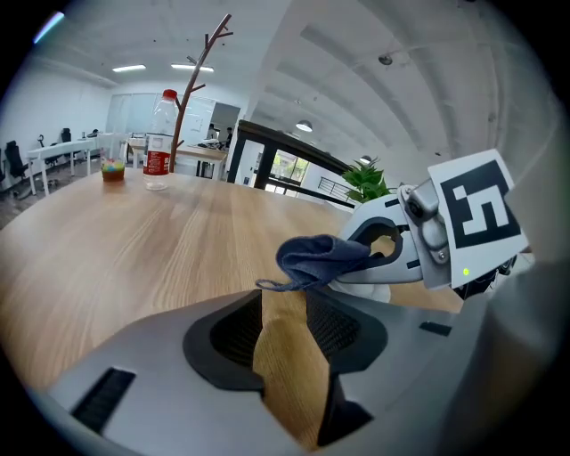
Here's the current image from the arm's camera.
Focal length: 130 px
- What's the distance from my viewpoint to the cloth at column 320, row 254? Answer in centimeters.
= 12
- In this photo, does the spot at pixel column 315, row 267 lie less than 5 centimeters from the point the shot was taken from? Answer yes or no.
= no
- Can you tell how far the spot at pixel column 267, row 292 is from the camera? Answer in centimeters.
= 13
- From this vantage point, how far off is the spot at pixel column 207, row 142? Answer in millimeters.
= 2499
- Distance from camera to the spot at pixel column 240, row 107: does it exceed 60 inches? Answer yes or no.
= yes
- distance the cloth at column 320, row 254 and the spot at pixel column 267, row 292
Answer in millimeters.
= 70
